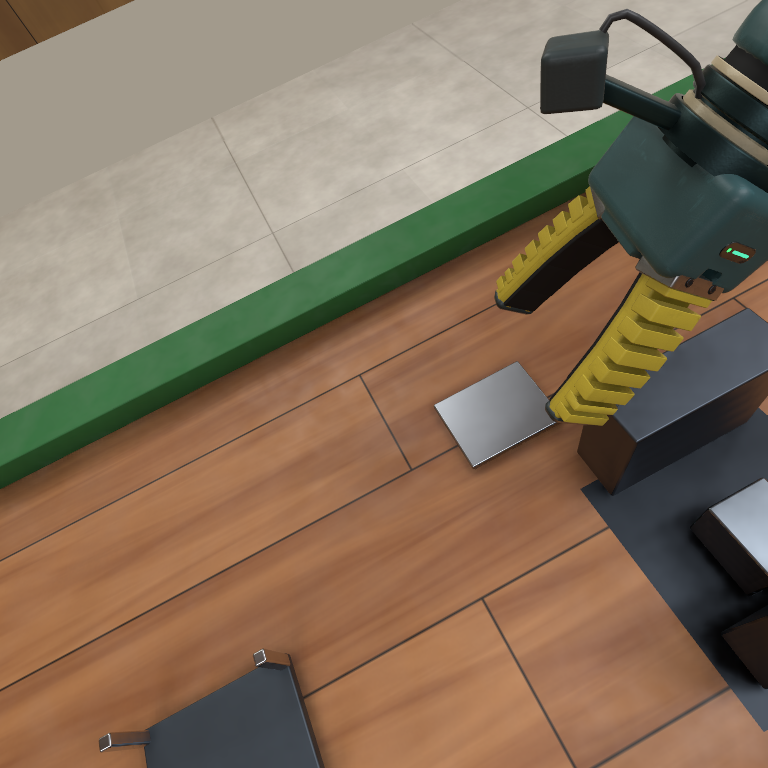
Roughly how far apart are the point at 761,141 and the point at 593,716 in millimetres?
373

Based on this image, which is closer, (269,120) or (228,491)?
(228,491)

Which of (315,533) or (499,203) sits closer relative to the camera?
(315,533)

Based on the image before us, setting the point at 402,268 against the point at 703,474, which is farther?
the point at 402,268

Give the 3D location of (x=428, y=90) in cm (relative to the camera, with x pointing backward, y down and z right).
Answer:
(-239.9, -137.3, 20.8)

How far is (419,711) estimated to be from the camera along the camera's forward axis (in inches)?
15.42

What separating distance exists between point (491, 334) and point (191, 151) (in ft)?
8.31

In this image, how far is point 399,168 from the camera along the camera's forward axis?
2.13 m

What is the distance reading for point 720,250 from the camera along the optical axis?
0.704 ft

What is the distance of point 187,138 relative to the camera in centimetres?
264.2

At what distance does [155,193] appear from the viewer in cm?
243.2

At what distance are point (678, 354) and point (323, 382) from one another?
1.137 ft

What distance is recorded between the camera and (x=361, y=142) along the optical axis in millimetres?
2293

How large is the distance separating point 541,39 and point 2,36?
12.795 ft

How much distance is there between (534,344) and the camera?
1.780ft

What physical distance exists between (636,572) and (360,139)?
2.29 metres

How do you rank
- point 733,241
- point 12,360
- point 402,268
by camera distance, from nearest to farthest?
point 733,241, point 402,268, point 12,360

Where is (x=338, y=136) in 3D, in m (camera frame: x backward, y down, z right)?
(-2.357, -1.138, -0.209)

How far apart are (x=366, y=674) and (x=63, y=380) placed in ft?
6.25

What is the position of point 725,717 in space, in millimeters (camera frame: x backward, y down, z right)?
(-352, 229, 235)

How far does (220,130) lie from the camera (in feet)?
8.57

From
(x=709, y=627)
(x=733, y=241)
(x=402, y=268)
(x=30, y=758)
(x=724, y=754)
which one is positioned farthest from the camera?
(x=402, y=268)

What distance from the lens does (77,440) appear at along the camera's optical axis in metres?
0.59
